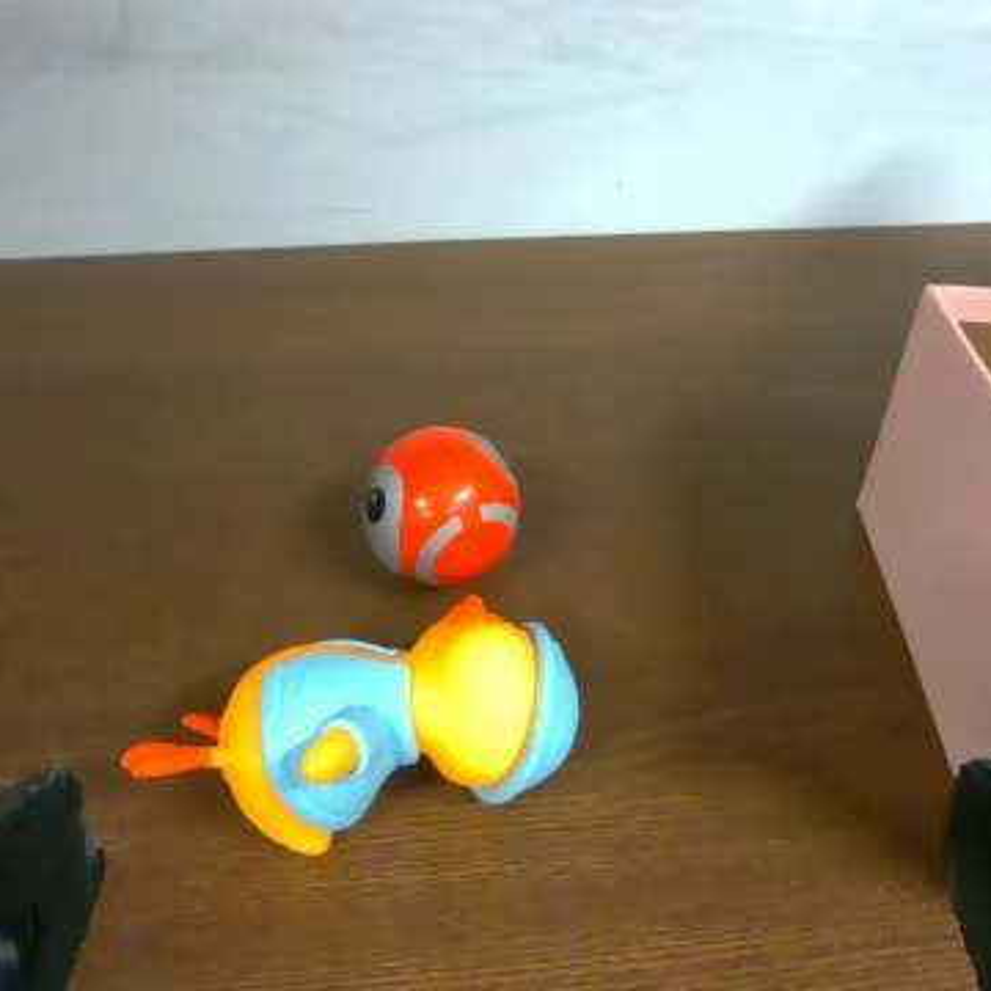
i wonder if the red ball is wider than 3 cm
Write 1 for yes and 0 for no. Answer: 1
